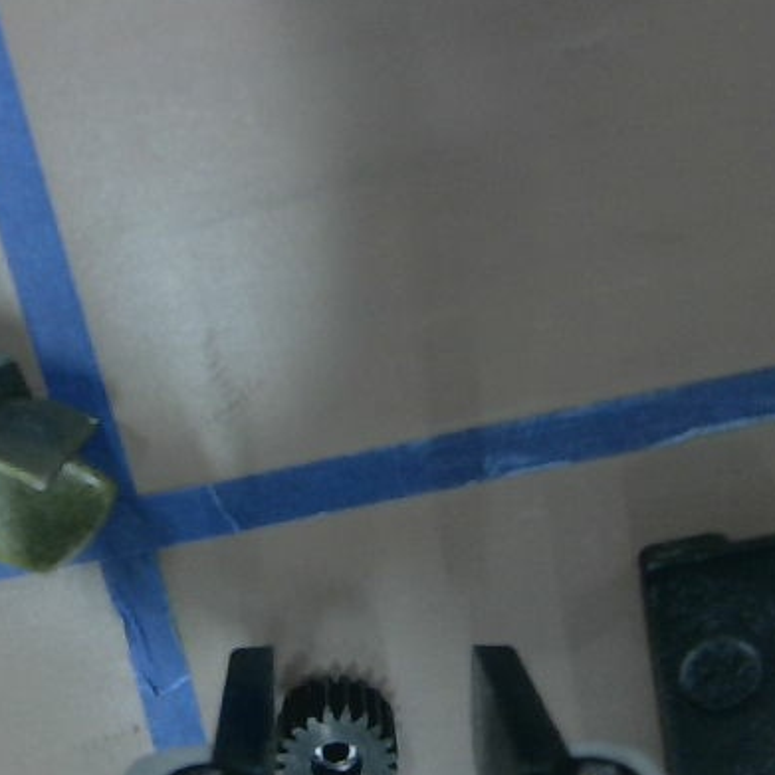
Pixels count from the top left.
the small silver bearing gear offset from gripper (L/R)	Left by 6 millimeters.
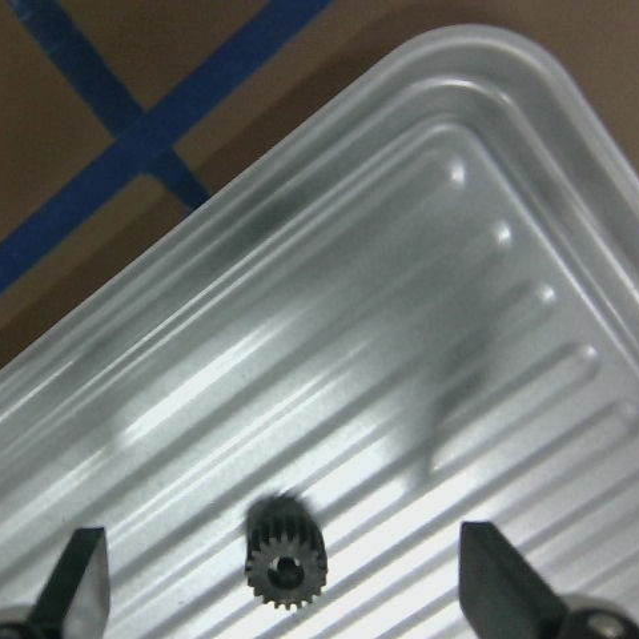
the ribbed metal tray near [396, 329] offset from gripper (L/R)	Right by 29 millimeters.
